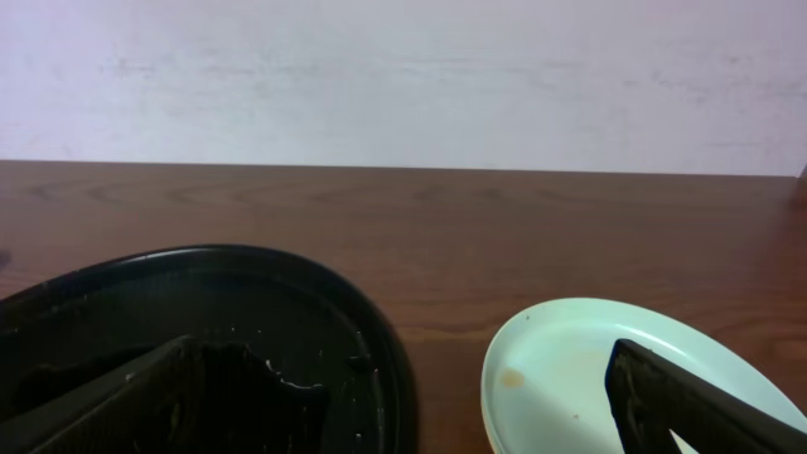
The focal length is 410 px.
TCP approach distance the plate @ 545,397 = 12.4 cm
the plate @ 545,397 left or right of hand = Right
the plate @ 545,397 vertical offset from gripper line, tool frame = 14.2 cm down
